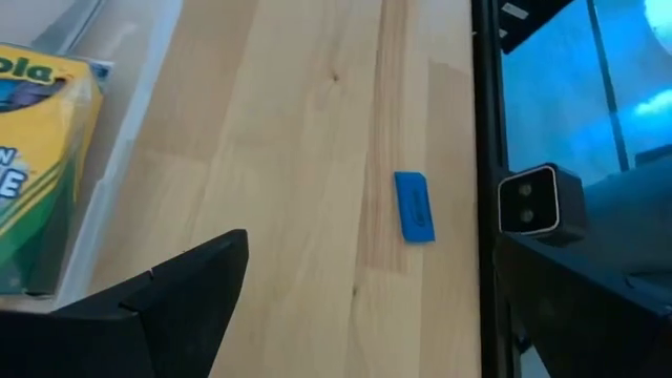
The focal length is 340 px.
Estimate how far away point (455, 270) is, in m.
0.229
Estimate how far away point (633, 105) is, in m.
1.808
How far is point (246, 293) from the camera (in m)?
0.178
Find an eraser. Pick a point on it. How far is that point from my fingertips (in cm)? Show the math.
Where the fingertips would meet: pixel (370, 252), depth ≈ 11.0 cm
Eraser: pixel (415, 206), depth ≈ 23.0 cm
Ahead = object depth - fingertip depth = 23.0 - 11.0 = 12.0 cm
Right of the fingertips ≈ 4.1 cm
Down from the fingertips ≈ -1.0 cm
Distance = √(ahead² + right² + down²) = √(12.0² + 4.1² + (-1.0)²) = 12.7 cm
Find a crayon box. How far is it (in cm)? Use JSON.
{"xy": [32, 158], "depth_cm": 12.8}
